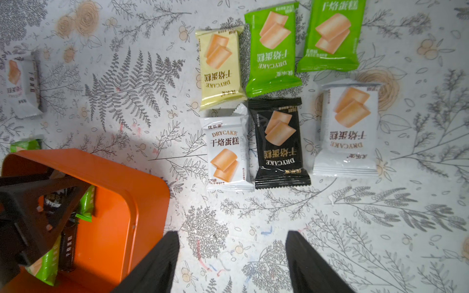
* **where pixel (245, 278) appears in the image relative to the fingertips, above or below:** below
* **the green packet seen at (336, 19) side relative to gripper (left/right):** right
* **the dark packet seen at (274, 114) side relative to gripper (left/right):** right
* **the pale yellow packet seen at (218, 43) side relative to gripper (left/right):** left
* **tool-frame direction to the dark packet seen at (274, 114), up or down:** up
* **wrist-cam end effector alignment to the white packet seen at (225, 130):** 0.8 cm left, 2.4 cm up
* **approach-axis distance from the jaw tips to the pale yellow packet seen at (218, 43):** 13.8 cm
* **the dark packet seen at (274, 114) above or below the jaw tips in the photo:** above
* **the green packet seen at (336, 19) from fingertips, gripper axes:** 9.3 cm right, 11.7 cm up, 12.0 cm forward
